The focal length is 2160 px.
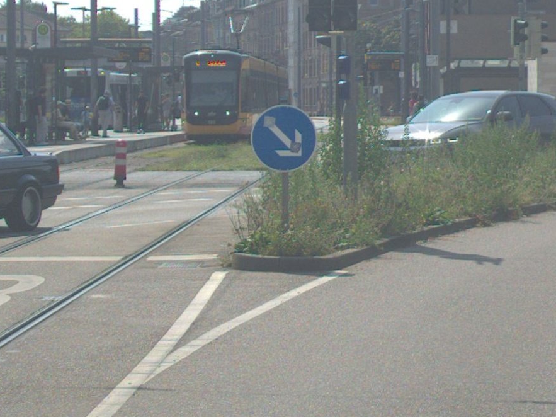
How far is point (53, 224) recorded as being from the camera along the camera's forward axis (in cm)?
2529

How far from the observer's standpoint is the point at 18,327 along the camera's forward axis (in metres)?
14.1

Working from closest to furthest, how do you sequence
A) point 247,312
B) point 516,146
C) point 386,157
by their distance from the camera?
1. point 247,312
2. point 386,157
3. point 516,146

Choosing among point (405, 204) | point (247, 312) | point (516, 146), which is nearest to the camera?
point (247, 312)

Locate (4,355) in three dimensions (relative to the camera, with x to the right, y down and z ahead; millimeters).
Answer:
(-1573, 837, 12518)

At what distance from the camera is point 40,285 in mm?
17160

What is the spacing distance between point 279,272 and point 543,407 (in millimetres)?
8469

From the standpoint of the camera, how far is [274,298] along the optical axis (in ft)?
53.3

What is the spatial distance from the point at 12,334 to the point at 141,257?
676 cm

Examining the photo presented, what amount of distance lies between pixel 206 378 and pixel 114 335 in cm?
208

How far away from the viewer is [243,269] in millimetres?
18458

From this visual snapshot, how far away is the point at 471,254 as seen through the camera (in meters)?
20.6

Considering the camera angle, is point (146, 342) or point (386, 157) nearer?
point (146, 342)

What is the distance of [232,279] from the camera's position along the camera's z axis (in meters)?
17.6

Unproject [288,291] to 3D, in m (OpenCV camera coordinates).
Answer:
(0.08, 0.64, 16.74)

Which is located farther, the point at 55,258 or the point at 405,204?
the point at 405,204

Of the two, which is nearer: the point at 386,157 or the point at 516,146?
the point at 386,157

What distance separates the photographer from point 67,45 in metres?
63.1

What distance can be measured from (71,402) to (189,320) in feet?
13.2

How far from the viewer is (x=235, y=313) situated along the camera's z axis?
15.1m

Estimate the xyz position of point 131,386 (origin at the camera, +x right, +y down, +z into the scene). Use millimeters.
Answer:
(-755, 913, 11237)

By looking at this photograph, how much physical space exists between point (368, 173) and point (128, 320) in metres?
8.84

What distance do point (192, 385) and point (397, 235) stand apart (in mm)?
9811
